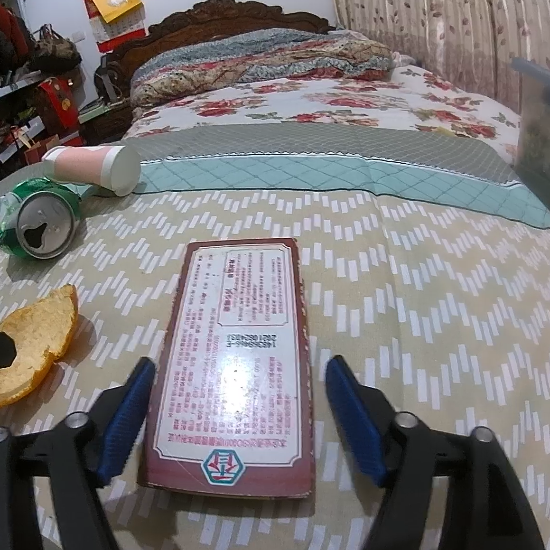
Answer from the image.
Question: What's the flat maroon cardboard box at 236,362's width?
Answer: I'd say 2.3 in.

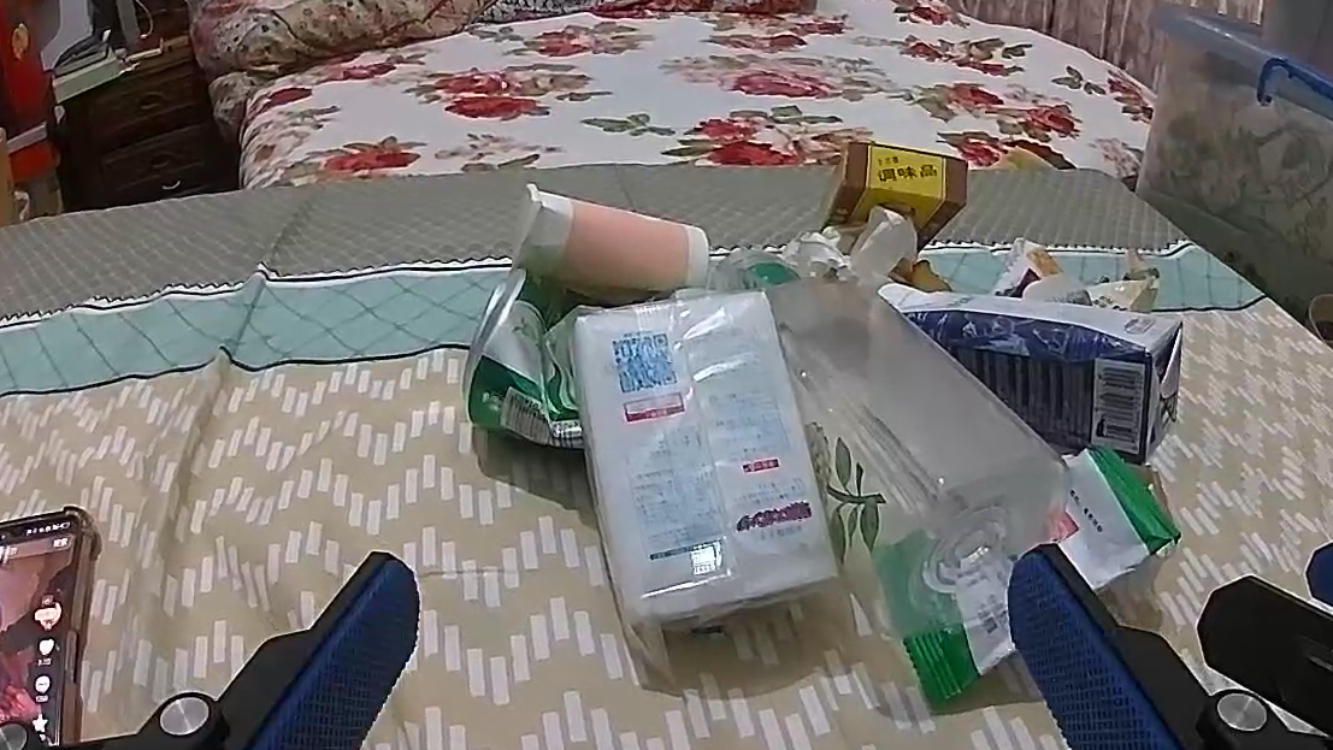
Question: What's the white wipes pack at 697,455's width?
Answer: I'd say 2.5 in.

